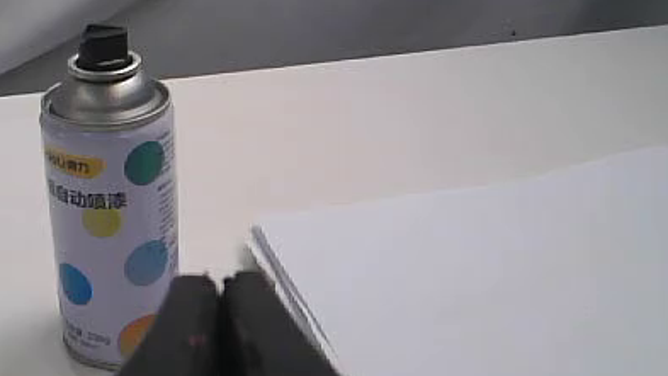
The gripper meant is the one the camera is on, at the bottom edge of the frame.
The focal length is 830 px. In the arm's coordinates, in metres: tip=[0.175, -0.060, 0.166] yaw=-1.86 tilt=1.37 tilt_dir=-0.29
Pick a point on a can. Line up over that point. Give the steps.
Can: pixel (107, 118)
Going straight down, the gripper lands: below the image
Gap right in the image ≈ -0.044 m
Gap up in the image ≈ 0.214 m
Image right, in the arm's axes = (cos(yaw), sin(yaw)) = (cos(-1.86), sin(-1.86)) = (-0.285, -0.958)
Image up, in the arm's axes = (-sin(yaw), cos(yaw)) = (0.958, -0.285)
Move = gap right × image right + gap up × image up = -0.044 × (-0.285, -0.958) + 0.214 × (0.958, -0.285) = (0.218, -0.019) m
New position = tip + move = (0.175, -0.060) + (0.218, -0.019) = (0.393, -0.079) m
Distance to move = √(0.218² + (-0.019)²) = 0.219 m
Already lined up (within 0.02 m)? 0.219 ≥ 0.02, so no
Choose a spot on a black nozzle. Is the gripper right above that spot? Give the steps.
Black nozzle: pixel (104, 46)
Going straight down, the gripper lands: below the image
Gap right in the image ≈ -0.046 m
Gap up in the image ≈ 0.236 m
Image right, in the arm's axes = (cos(yaw), sin(yaw)) = (cos(-1.86), sin(-1.86)) = (-0.285, -0.958)
Image up, in the arm's axes = (-sin(yaw), cos(yaw)) = (0.958, -0.285)
Move = gap right × image right + gap up × image up = -0.046 × (-0.285, -0.958) + 0.236 × (0.958, -0.285) = (0.239, -0.023) m
New position = tip + move = (0.175, -0.060) + (0.239, -0.023) = (0.414, -0.083) m
Distance to move = √(0.239² + (-0.023)²) = 0.240 m
Lined up (within 0.02 m)? 0.240 ≥ 0.02, so no
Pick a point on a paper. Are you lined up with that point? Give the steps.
Paper: pixel (553, 327)
Going straight down, the gripper lands: below the image
Gap right in the image ≈ 0.171 m
Gap up in the image ≈ 0.222 m
Image right, in the arm's axes = (cos(yaw), sin(yaw)) = (cos(-1.86), sin(-1.86)) = (-0.285, -0.958)
Image up, in the arm's axes = (-sin(yaw), cos(yaw)) = (0.958, -0.285)
Move = gap right × image right + gap up × image up = 0.171 × (-0.285, -0.958) + 0.222 × (0.958, -0.285) = (0.164, -0.227) m
New position = tip + move = (0.175, -0.060) + (0.164, -0.227) = (0.339, -0.287) m
Distance to move = √(0.164² + (-0.227)²) = 0.280 m
Lined up (within 0.02 m)? 0.280 ≥ 0.02, so no
